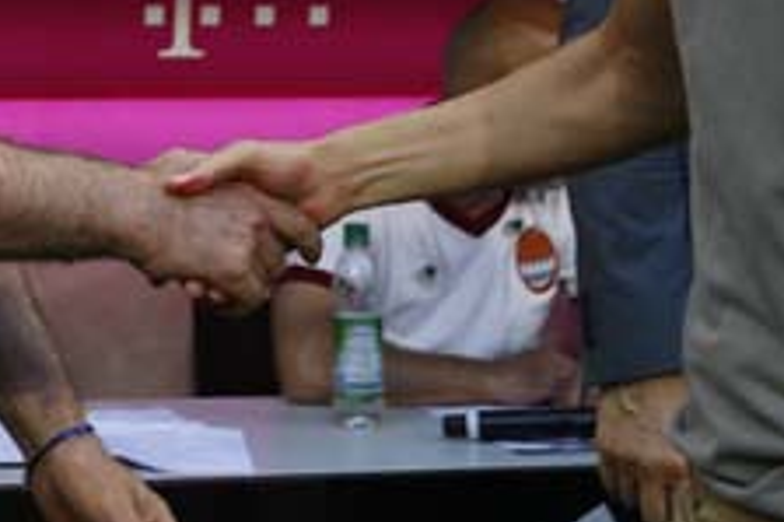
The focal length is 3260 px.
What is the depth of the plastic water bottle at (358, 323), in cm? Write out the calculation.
Endpoints: (360, 220), (358, 426)
Physical size ≈ 37.8 cm
Size in pixels = √((360 - 358)² + (426 - 220)²) = 206 px
Depth = focal length × physical size / size in pixels = 3260 × 37.8 / 206 = 598.2 cm
